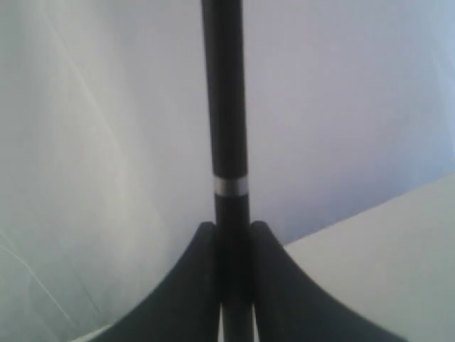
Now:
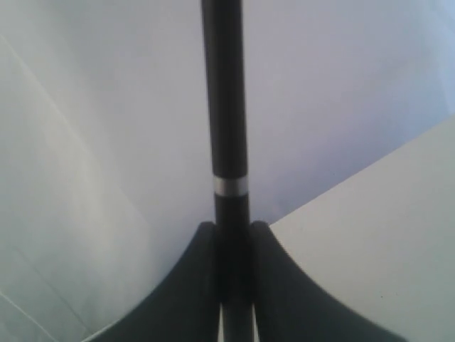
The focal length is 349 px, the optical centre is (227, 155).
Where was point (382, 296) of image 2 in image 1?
hidden
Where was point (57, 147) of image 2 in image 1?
[102, 157]
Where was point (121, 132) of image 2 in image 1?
[158, 151]
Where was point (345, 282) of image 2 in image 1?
hidden
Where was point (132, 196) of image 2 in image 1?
[159, 206]
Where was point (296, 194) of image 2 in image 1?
[304, 223]
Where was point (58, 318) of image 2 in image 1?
[78, 305]
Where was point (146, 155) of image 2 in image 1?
[176, 173]
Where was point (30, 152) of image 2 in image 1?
[80, 158]
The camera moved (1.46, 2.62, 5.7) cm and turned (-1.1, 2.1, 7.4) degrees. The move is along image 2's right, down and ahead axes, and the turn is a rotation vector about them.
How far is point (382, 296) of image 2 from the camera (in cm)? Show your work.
Match in image 1: hidden, so can't triangulate
Estimated depth ≈ 30.6 cm
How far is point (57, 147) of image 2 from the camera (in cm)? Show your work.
Match in image 1: (102, 157)
Lens distortion: small
Without the rotation = (102, 157) rotated by (1.1, -2.1, -7.4) degrees = (88, 167)
Parallax in x = 88 − 57 = 31 px
Pixels from centre = 88 − 227 = -139 px
Depth = (focal length × move right − pixels from centre × move ahead) / parallax = (349 × 1.46 − (-139) × 5.7) / 31 = (509.54 − (-792.3)) / 31 = 1301.84 / 31 = 42.0 cm
